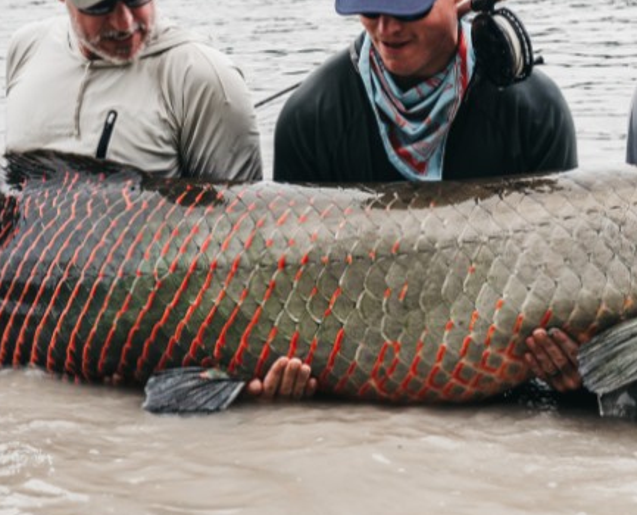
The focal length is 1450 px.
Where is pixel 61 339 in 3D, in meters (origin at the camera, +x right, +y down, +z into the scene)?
(-0.92, 0.29, 5.26)

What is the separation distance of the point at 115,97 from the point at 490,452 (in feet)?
6.92

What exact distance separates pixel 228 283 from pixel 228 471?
30.3 inches

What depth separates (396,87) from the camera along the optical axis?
5121mm

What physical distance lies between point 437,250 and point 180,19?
46.6 feet

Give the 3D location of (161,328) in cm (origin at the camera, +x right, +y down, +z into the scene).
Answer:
(-54, 25, 505)

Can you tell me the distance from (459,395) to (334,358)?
44 centimetres

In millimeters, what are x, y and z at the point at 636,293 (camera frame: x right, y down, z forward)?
(1022, 115, 4625)

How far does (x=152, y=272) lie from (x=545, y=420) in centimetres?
144

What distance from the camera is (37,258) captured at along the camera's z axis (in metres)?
5.27

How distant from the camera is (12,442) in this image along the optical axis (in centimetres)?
472

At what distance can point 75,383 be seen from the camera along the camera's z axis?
5.27 metres

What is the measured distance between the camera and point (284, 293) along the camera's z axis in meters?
4.89

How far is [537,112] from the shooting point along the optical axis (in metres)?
5.19

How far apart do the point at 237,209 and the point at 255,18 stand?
13.9 meters

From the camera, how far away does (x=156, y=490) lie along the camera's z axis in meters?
4.31

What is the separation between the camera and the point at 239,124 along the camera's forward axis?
5579mm

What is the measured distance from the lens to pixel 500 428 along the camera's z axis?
4718 millimetres

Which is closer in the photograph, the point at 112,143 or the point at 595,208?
the point at 595,208
